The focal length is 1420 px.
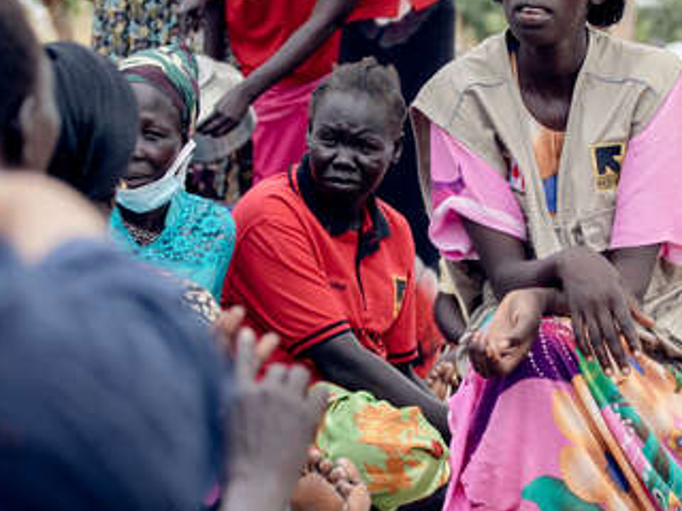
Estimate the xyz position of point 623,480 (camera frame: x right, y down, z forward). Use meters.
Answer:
(0.68, 0.54, 3.37)

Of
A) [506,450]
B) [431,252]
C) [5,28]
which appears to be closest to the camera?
[5,28]

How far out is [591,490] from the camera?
339 cm

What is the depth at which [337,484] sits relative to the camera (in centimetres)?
365

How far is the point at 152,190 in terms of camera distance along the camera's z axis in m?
4.20

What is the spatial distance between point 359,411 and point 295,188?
0.79 meters

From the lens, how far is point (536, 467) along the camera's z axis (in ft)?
11.3

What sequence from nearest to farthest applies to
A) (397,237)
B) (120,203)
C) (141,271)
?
(141,271) → (120,203) → (397,237)

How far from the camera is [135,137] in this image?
230cm

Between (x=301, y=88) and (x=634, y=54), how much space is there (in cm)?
229

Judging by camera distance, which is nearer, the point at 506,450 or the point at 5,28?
the point at 5,28

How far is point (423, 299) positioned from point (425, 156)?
1.67 metres

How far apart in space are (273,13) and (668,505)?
10.7 ft

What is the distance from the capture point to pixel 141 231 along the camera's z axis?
13.9 feet

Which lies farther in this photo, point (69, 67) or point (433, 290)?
point (433, 290)

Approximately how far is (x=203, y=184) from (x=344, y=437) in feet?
6.04

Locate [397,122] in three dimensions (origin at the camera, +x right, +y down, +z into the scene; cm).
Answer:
(19, -44, 473)

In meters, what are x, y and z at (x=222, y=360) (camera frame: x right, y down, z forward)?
(-0.12, 0.11, 1.49)

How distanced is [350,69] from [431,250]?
5.31ft

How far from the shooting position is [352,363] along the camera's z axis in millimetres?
4576

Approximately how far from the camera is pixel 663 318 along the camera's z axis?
11.7 ft

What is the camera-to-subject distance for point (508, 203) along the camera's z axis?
3.63m

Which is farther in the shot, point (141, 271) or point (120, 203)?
point (120, 203)
